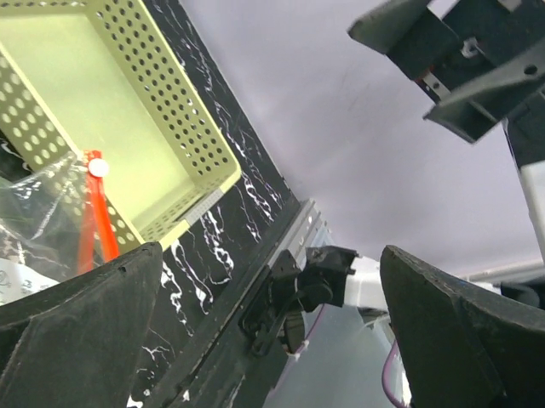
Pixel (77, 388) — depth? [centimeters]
Estimated at 8.3 cm.
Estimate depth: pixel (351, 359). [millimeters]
The camera is 756 mm from pixel (351, 359).
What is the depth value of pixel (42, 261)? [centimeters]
Roughly 26.0 cm from the viewpoint.
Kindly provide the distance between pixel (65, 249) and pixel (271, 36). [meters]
Close to 0.572 m.
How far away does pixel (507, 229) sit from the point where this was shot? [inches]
Depth: 28.0 in.
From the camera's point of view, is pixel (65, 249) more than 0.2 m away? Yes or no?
yes
